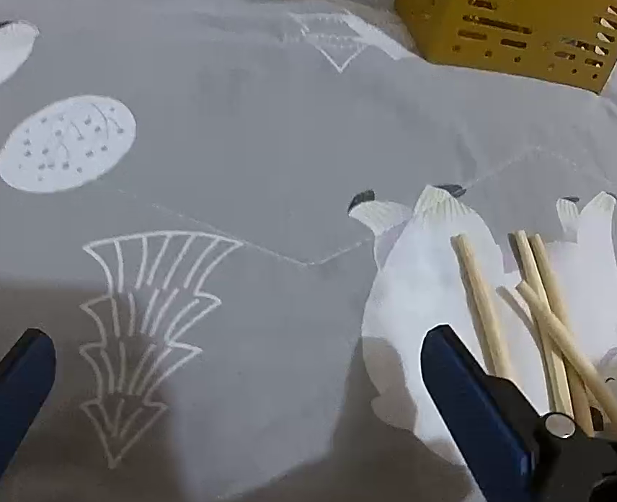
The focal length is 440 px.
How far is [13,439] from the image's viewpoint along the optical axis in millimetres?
77

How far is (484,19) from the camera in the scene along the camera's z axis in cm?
21.4

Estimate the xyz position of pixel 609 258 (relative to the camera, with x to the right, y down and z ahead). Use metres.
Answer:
(0.140, 0.007, 0.172)

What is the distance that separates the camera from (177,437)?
113 millimetres

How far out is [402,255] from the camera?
0.159m

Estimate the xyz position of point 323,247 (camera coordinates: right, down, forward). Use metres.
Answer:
(0.005, -0.001, 0.156)

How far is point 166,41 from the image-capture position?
0.208m

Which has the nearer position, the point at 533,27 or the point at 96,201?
the point at 96,201

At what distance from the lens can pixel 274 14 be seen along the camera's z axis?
235 mm

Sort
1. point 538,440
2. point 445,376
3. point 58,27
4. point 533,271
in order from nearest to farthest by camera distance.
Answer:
point 538,440
point 445,376
point 533,271
point 58,27

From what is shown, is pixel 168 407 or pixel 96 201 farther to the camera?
pixel 96 201

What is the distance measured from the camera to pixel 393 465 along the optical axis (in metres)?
0.118

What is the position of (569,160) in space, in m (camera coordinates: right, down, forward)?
(0.141, -0.043, 0.205)

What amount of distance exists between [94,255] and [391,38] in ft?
0.671

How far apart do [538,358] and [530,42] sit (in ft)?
0.620

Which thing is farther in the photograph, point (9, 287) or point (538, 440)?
point (9, 287)

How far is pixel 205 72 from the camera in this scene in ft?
0.648

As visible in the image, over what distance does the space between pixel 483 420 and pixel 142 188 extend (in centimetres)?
13.6

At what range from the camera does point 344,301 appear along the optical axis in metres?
0.145

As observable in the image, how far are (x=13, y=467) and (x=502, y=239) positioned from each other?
0.619 feet

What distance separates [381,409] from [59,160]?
151 millimetres

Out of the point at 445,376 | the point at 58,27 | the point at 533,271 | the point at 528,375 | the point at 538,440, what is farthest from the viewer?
the point at 58,27

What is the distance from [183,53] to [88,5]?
92 millimetres
